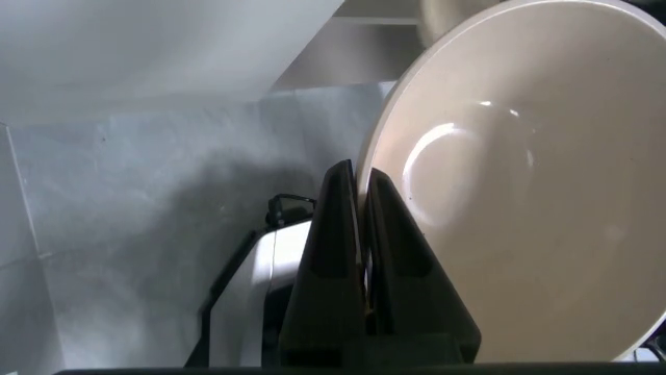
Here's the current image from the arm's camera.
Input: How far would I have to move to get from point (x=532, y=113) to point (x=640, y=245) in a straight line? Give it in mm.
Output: 71
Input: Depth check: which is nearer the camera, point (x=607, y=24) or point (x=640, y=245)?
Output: point (x=607, y=24)
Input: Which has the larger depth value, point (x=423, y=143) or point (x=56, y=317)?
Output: point (x=56, y=317)
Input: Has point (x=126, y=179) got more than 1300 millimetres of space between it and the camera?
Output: No.
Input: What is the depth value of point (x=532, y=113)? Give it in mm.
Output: 156
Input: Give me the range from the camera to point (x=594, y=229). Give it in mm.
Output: 154
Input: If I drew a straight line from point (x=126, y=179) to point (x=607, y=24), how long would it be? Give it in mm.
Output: 741
